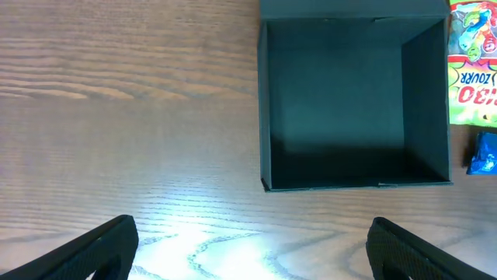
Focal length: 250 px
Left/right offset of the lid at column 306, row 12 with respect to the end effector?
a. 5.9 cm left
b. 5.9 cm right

b. 5.9 cm right

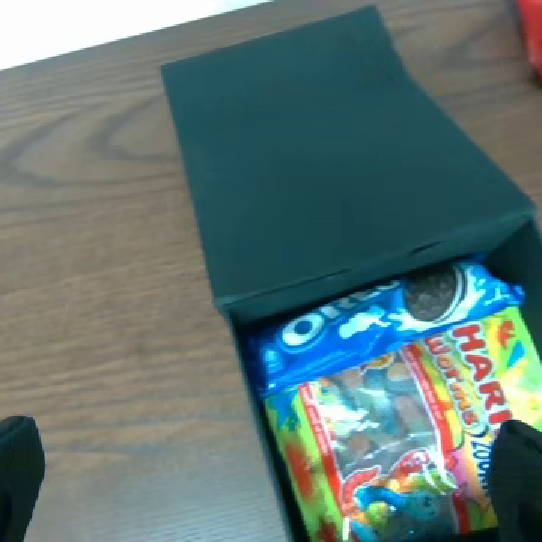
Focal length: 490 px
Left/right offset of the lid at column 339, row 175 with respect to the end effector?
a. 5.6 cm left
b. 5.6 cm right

b. 5.6 cm right

